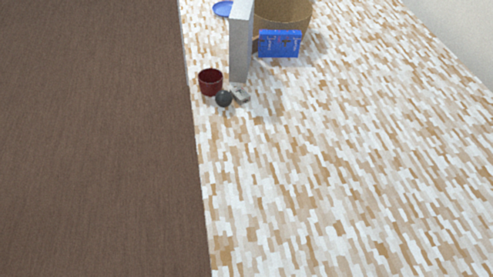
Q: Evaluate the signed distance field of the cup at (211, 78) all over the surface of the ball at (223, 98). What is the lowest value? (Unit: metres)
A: 0.02
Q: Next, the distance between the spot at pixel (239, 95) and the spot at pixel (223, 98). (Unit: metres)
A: 0.07
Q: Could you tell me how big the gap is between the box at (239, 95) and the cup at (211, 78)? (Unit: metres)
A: 0.03
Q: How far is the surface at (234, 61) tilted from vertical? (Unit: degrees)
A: 0
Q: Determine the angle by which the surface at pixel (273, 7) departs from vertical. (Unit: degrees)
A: 10
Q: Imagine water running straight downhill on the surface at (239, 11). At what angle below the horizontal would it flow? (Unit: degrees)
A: 0
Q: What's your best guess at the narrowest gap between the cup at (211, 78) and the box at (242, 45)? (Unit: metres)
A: 0.03
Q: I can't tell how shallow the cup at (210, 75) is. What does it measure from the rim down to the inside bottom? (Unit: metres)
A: 0.06
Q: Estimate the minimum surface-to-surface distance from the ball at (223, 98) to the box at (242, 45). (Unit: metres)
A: 0.09
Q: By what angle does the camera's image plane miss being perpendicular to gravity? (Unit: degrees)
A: 42
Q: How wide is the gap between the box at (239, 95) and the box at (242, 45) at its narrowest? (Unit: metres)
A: 0.04
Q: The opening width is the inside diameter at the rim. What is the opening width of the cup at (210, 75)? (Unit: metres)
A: 0.08
